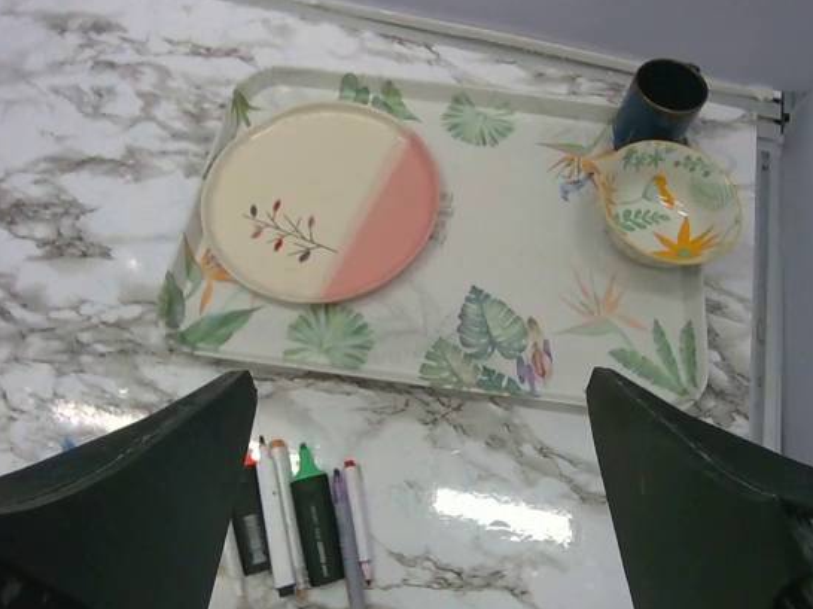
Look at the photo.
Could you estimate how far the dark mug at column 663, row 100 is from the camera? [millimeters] about 529 mm
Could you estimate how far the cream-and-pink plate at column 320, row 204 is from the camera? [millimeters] about 516 mm
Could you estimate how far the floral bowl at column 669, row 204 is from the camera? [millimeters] about 525 mm
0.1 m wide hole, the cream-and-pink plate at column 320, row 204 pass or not no
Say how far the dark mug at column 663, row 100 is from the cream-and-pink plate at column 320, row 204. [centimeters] about 32.4 cm
